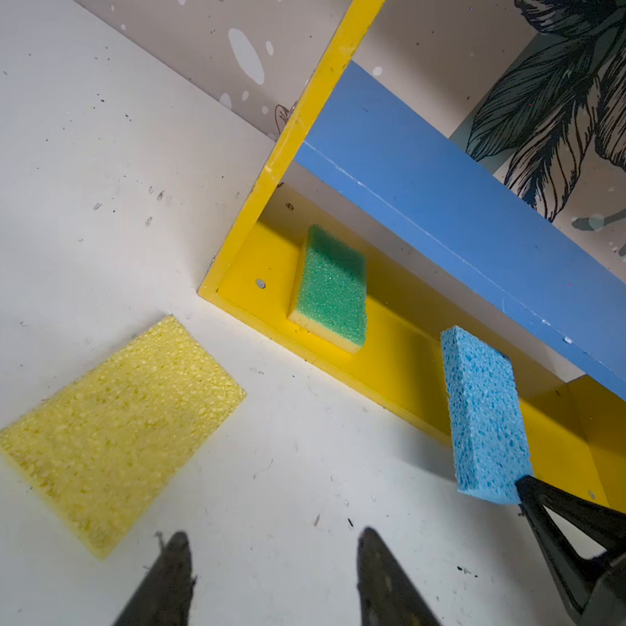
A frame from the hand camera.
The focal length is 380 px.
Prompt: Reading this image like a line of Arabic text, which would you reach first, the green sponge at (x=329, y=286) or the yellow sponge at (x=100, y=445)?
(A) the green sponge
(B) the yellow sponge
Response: A

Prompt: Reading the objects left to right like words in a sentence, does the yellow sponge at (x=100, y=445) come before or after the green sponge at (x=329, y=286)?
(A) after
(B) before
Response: B

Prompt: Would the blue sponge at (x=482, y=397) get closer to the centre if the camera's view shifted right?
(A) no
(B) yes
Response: B

